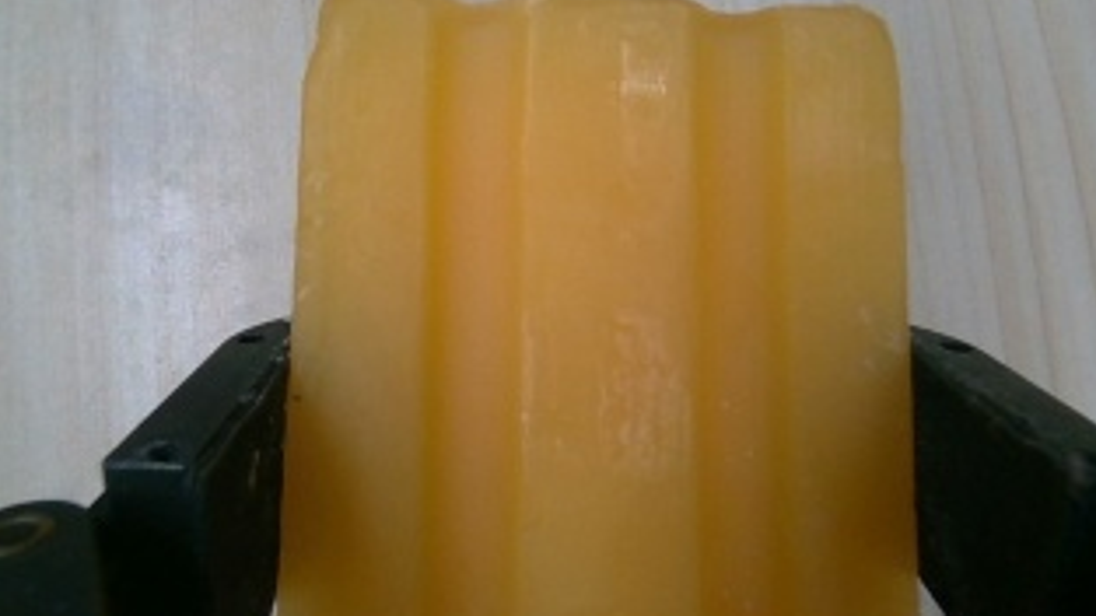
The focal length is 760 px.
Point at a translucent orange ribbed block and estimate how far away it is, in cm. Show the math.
Position in the image: (600, 502)
Edge pixels: (295, 357), (905, 357)
Size in pixels = 905 - 295 = 610 px
Physical size ≈ 6.6 cm
Distance from the camera = focal length · physical size / size in pixels = 760 · 6.6 / 610 = 8.2 cm
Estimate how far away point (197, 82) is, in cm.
18.0
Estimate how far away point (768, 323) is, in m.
0.082
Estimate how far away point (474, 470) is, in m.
0.080
